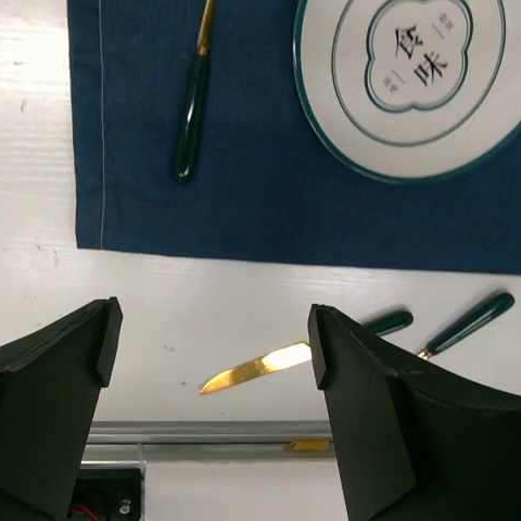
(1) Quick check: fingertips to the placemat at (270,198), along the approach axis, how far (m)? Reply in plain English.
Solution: In the gripper's forward direction, the gap from the tips to the placemat at (270,198) measures 0.155 meters.
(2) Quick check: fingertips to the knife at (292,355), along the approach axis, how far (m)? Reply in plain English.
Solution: In the gripper's forward direction, the gap from the tips to the knife at (292,355) measures 0.096 meters.
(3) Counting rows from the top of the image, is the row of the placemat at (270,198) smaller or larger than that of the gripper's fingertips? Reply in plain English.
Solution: The row number is smaller for the placemat at (270,198).
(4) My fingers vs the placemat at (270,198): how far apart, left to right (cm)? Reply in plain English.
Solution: Taken left-right from the claw, the placemat at (270,198) is located 3.5 centimeters right.
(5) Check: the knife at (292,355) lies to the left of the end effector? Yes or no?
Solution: No
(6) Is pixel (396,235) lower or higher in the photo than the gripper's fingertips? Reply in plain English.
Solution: Pixel (396,235) is higher in the photo.
